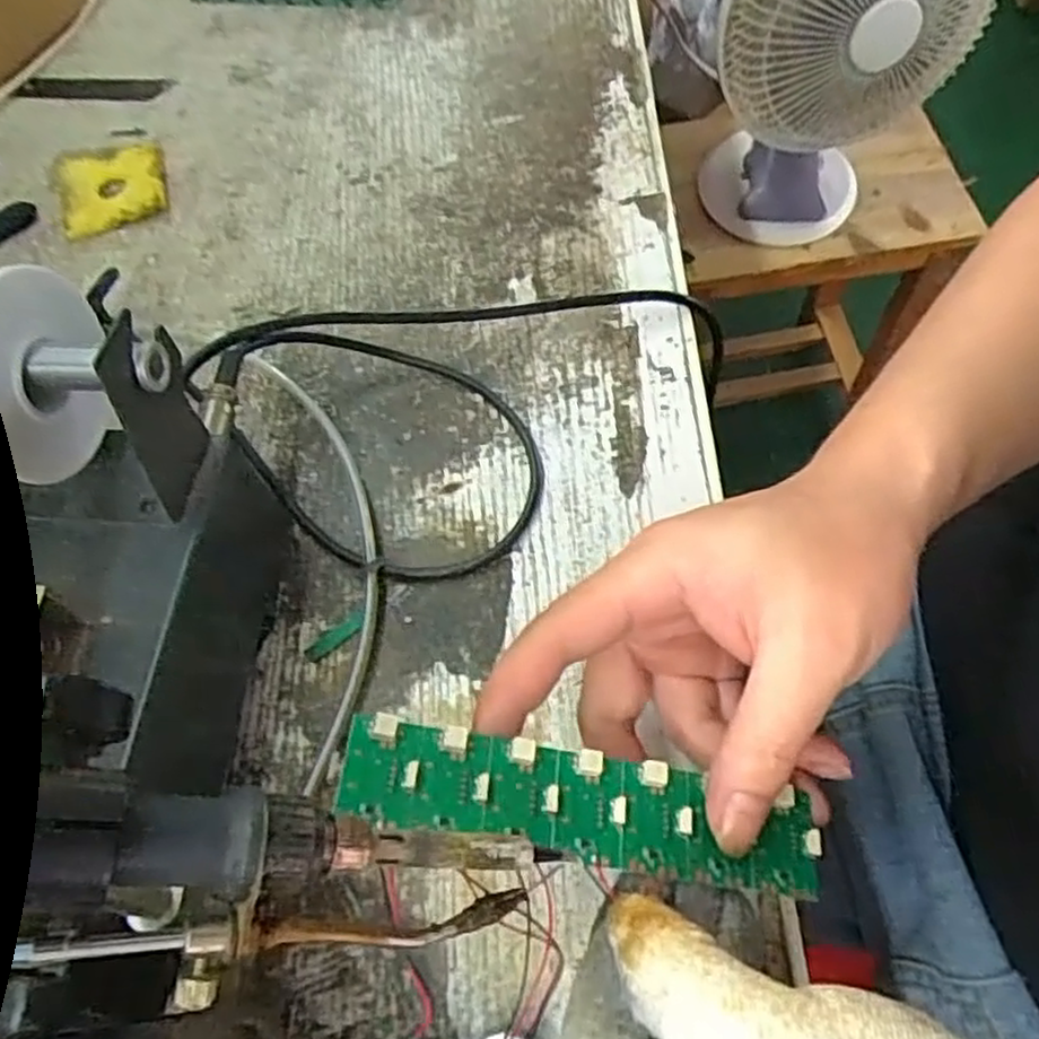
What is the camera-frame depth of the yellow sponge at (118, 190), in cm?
45.8
